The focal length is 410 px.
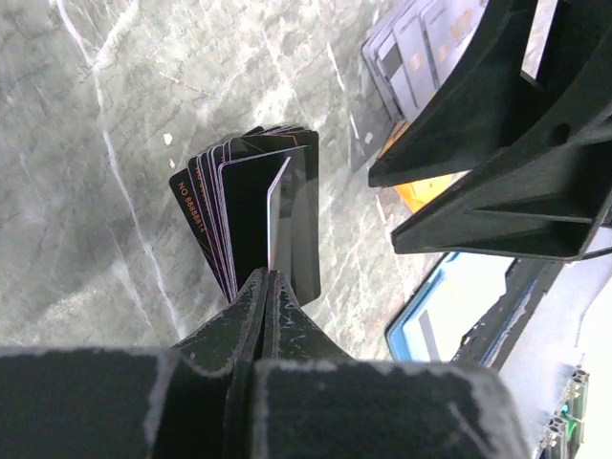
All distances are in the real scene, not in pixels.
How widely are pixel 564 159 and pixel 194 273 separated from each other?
0.16 m

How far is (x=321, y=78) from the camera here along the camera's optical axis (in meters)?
0.21

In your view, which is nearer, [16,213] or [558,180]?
[16,213]

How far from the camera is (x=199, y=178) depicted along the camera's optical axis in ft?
0.57

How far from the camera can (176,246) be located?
6.98 inches

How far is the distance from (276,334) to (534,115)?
0.19m

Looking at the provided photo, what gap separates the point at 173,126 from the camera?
0.542 ft

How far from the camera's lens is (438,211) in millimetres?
182

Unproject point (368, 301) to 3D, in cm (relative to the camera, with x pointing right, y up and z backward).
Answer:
(4.3, -5.0, -28.8)

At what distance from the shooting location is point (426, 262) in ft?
1.09

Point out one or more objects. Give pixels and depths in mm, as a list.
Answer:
- dark card (300,229): 209 mm

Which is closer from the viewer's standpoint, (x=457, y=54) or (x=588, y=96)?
(x=588, y=96)

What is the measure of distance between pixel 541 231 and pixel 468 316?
0.21 meters

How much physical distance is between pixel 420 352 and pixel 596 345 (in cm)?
63.9

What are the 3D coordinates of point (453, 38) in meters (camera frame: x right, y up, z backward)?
(0.093, 0.120, -0.264)

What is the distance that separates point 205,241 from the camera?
7.27 inches

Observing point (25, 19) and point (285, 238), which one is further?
point (285, 238)

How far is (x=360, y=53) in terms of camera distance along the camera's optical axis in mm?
230
